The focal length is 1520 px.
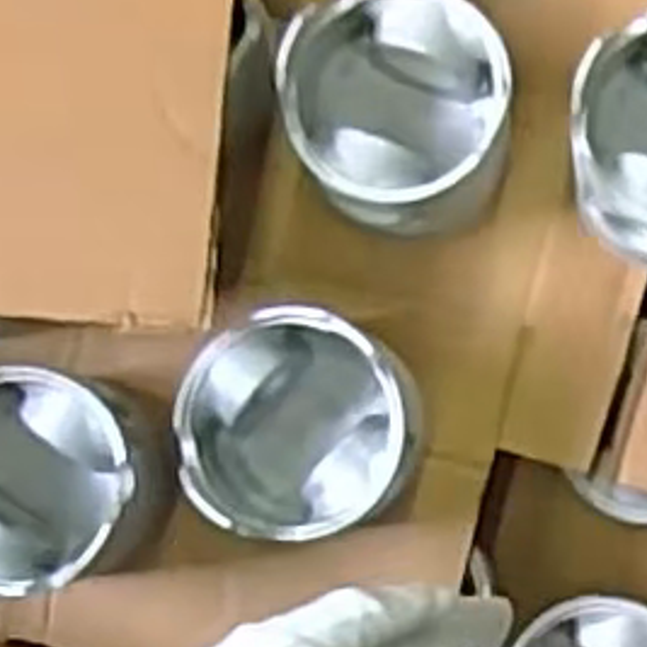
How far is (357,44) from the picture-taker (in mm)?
663

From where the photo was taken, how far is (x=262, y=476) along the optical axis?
0.65m

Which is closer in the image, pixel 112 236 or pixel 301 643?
pixel 301 643

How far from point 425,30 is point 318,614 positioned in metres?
0.26

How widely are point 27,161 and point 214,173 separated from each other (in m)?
0.08

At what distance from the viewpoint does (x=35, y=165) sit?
622 millimetres

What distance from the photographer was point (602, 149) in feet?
2.13

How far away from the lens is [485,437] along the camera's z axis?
668mm

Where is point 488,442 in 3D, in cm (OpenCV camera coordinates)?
(7.3, 5.3, 66.8)

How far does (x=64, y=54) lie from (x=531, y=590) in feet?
1.14

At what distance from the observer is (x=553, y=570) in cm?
75.6

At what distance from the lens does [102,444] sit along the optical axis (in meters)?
0.62

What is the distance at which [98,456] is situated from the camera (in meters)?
0.62

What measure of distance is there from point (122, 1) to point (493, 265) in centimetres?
19.6

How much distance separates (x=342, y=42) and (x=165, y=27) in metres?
0.09

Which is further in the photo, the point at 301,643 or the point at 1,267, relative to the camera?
the point at 1,267

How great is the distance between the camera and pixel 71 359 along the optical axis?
70.5 cm

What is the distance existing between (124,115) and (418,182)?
0.394 ft

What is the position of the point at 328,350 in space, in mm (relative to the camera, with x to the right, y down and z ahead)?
(2, 12, 655)

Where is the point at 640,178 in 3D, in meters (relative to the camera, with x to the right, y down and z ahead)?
(0.127, -0.058, 0.606)
